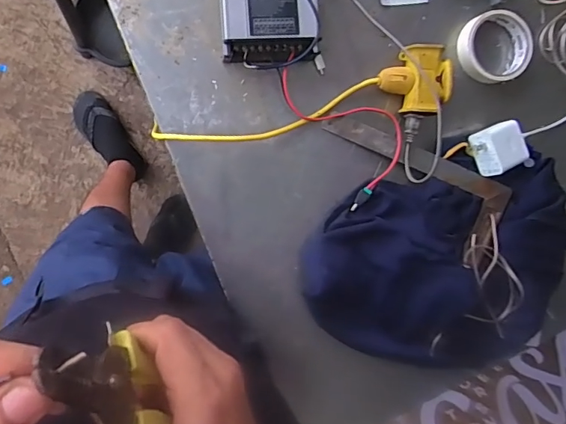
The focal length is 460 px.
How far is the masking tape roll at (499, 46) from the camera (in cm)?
60.2
